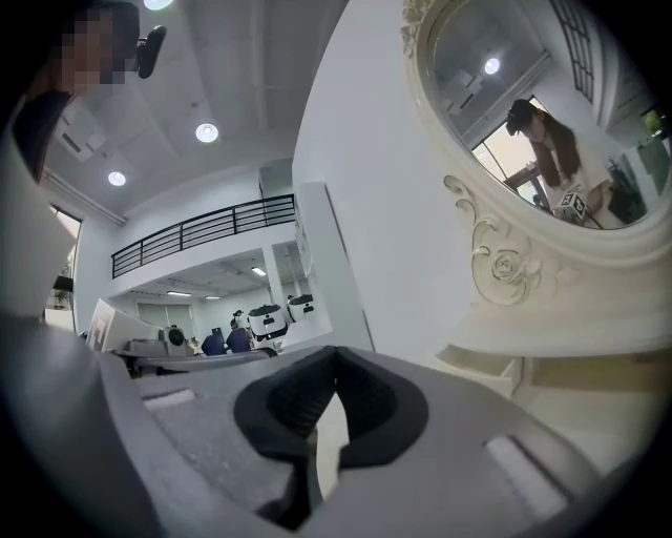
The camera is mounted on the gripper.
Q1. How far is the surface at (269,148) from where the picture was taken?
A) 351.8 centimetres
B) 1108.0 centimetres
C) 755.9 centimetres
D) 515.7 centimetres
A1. A

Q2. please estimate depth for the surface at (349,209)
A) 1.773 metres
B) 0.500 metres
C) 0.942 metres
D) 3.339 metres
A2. C

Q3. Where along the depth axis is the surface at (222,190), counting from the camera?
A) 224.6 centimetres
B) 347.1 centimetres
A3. B

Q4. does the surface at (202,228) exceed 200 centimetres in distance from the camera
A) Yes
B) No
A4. A

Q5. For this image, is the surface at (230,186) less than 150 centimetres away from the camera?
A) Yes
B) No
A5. B

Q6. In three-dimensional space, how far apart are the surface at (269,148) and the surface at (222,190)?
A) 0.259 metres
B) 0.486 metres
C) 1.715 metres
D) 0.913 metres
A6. C

